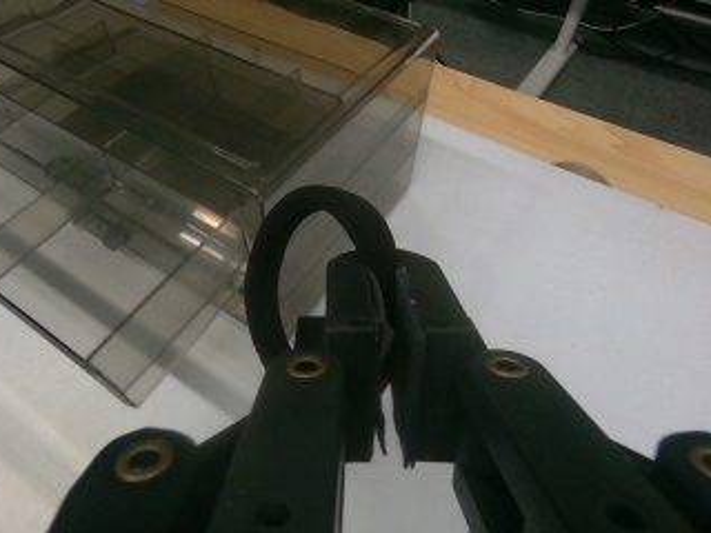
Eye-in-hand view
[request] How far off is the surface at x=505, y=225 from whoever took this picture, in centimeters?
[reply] 29.1 centimeters
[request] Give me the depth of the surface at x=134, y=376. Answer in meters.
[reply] 0.140 meters
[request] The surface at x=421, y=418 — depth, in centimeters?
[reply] 8.0 centimeters
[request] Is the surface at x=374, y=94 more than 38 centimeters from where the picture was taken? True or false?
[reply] False
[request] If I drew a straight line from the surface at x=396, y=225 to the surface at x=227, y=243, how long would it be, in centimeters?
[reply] 14.6 centimeters
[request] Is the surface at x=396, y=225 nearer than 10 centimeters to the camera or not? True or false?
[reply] False
